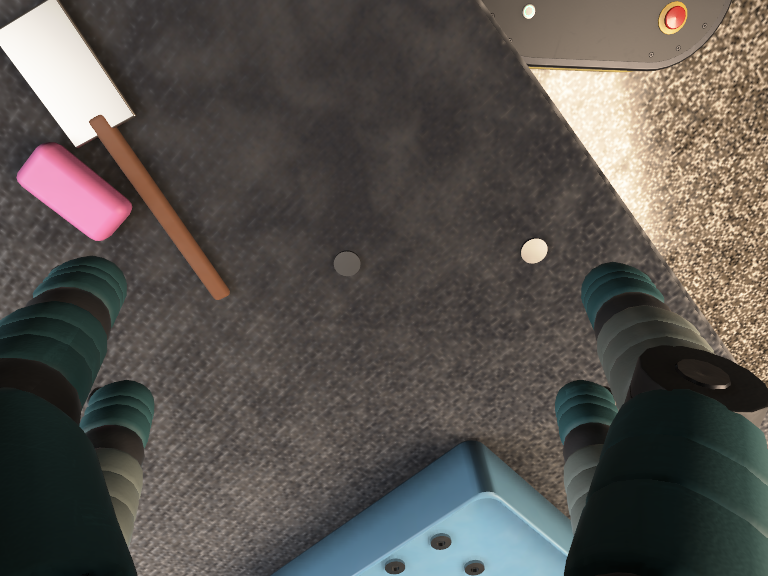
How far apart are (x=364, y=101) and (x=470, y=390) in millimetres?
279

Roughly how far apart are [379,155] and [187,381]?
0.890ft

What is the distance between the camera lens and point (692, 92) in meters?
1.052

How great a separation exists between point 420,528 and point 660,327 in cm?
41.2

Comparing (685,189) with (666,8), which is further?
(685,189)

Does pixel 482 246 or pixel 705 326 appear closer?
pixel 482 246

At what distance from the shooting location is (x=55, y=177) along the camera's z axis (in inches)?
12.75

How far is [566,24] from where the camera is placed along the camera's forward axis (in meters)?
0.764

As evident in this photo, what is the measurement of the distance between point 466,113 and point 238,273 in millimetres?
220

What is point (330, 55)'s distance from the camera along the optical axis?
0.318 m

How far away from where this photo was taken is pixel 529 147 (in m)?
0.352

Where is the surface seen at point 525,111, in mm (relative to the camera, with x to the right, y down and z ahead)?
(104, -130, 340)

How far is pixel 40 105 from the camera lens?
323 mm

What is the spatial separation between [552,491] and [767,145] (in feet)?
3.624

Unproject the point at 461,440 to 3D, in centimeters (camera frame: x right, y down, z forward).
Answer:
(8.0, 15.7, 47.7)

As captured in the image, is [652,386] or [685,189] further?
[685,189]

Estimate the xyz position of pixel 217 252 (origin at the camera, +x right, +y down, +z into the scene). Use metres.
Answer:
(-0.135, -0.029, 0.376)

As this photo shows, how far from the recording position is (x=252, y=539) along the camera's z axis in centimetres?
52.8

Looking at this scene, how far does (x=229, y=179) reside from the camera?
352mm

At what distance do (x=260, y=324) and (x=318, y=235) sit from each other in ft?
0.324

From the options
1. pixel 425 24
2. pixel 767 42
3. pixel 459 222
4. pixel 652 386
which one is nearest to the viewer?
pixel 652 386

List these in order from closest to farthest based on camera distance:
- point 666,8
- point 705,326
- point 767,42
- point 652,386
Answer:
1. point 652,386
2. point 705,326
3. point 666,8
4. point 767,42

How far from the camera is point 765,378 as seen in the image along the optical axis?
1425 mm
